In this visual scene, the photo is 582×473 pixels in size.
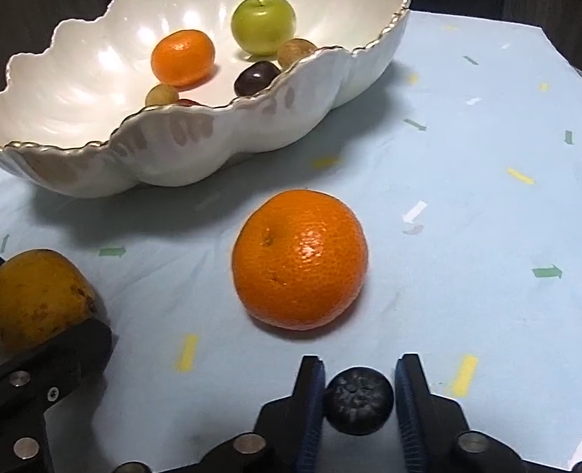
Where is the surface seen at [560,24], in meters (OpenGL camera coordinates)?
(0.323, 0.280, -0.367)

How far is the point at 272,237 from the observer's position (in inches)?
4.88

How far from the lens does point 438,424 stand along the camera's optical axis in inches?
3.18

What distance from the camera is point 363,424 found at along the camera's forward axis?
10.7 centimetres

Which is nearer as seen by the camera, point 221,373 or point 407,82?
point 221,373

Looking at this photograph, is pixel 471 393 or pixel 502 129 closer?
pixel 471 393

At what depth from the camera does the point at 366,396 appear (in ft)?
0.36

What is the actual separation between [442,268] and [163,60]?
0.727 feet

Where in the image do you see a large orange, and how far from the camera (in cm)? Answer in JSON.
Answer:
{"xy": [299, 256], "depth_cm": 11.7}

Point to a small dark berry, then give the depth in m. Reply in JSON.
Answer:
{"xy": [358, 400], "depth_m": 0.109}

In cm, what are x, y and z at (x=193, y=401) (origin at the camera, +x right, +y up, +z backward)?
(-3.5, -5.5, -12.4)

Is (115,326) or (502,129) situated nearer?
(115,326)

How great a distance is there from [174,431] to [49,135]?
0.702ft

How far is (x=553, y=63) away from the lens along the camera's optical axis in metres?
0.25

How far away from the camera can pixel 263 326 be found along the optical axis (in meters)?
0.14

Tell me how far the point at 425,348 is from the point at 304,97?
0.10 meters

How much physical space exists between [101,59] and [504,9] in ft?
1.47

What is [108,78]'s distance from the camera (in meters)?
0.29

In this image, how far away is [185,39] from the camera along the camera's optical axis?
0.24m
